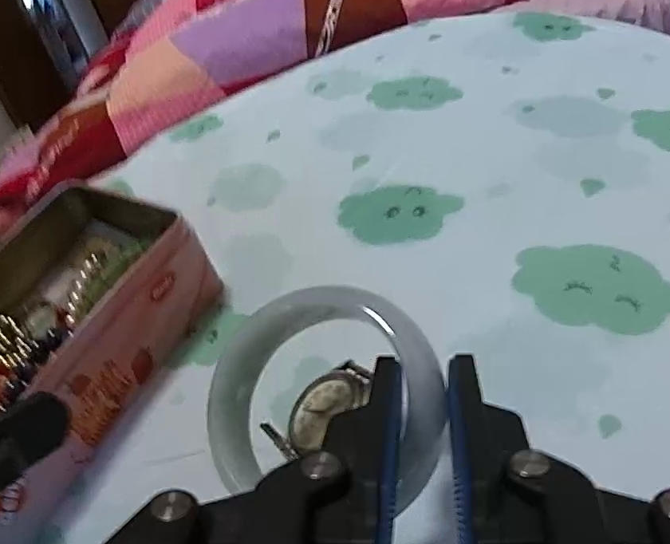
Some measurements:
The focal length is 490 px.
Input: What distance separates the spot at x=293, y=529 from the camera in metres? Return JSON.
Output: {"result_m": 0.065}
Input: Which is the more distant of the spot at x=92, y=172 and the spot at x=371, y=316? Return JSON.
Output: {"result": "spot at x=92, y=172"}
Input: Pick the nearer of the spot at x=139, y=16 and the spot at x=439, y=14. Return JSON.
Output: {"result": "spot at x=439, y=14"}
